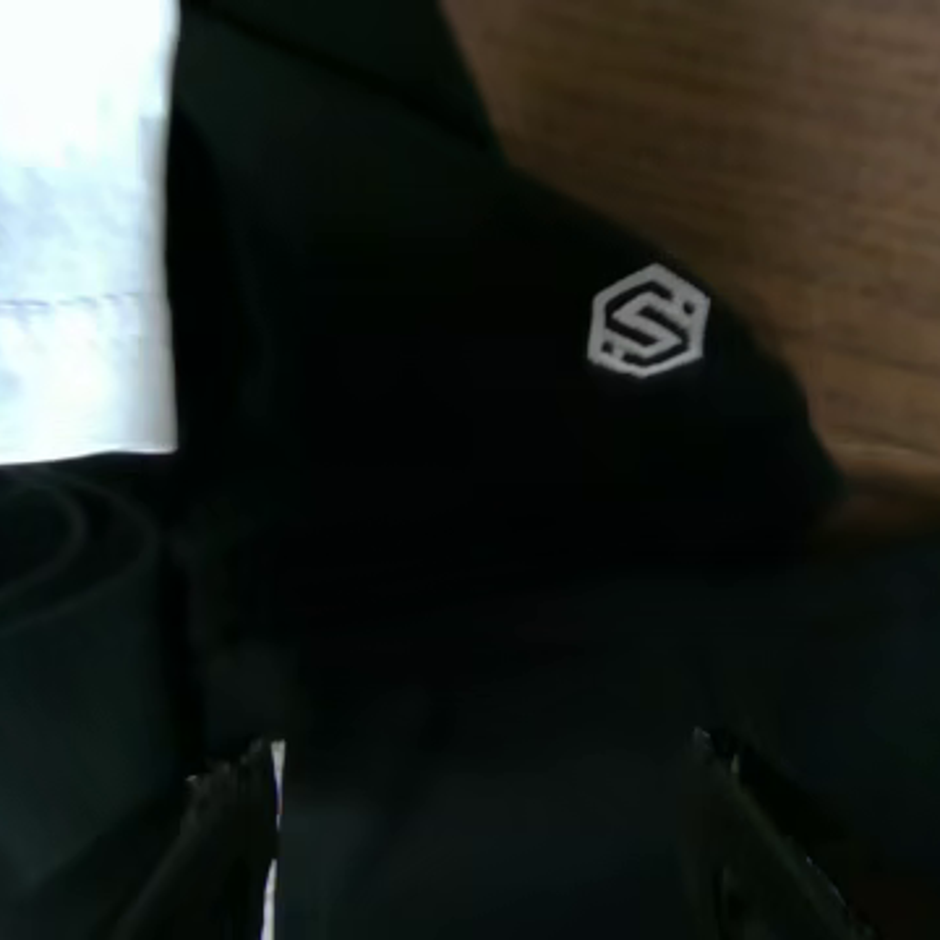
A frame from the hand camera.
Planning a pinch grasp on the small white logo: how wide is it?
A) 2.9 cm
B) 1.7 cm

B

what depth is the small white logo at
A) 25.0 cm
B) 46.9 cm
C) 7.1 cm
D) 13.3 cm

D

